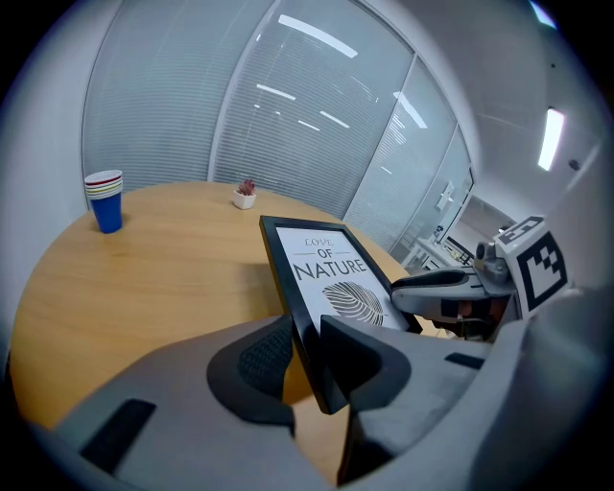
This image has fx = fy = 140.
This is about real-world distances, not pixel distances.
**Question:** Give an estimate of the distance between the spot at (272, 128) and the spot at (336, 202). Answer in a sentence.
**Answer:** The spot at (336, 202) lies at a distance from the spot at (272, 128) of about 75.1cm.

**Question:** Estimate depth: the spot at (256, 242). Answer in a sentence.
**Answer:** From where the picture was taken, the spot at (256, 242) is about 30.5cm away.

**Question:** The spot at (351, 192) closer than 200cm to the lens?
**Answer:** Yes.

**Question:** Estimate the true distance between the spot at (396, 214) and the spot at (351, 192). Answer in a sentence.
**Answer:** The vector from the spot at (396, 214) to the spot at (351, 192) has a length of 78.2cm.

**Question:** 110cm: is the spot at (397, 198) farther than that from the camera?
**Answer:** Yes.

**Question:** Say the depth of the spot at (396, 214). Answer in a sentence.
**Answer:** The spot at (396, 214) has a depth from the camera of 156.0cm.

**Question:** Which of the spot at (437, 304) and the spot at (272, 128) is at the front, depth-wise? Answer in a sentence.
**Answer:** The spot at (437, 304) and the spot at (272, 128) differ in depth, and the closer of them is the spot at (437, 304).

